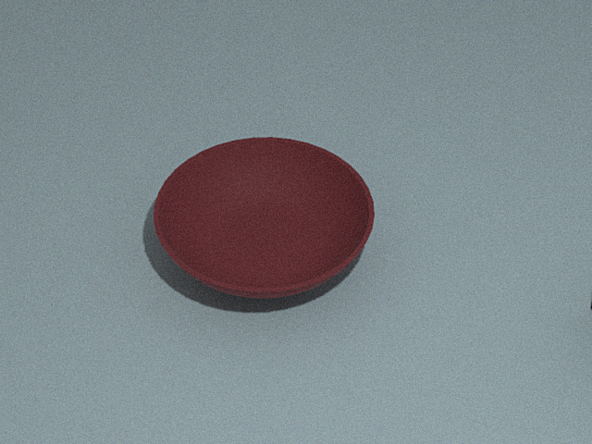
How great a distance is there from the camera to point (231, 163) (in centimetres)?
94.2

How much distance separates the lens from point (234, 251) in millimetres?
915

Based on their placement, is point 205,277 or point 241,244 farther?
point 241,244

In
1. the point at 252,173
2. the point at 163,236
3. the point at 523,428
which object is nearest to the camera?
the point at 523,428

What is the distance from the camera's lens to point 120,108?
101.2 centimetres

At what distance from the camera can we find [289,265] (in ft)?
2.975

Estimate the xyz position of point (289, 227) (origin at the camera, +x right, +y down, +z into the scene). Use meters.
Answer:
(-0.004, 0.003, 0.929)

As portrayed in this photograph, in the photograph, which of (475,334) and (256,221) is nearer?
(475,334)

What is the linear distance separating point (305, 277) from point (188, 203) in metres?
0.086

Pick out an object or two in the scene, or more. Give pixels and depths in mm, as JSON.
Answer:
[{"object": "bowl", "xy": [264, 216], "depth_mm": 935}]

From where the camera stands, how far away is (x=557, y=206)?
947 mm

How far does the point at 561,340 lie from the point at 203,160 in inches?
9.37

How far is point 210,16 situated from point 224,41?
30mm

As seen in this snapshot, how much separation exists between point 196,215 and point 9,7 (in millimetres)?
261

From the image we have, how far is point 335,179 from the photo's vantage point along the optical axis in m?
0.931

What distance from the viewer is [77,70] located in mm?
1040

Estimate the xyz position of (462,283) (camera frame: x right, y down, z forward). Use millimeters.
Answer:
(96, 36, 902)

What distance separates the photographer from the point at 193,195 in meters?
0.930
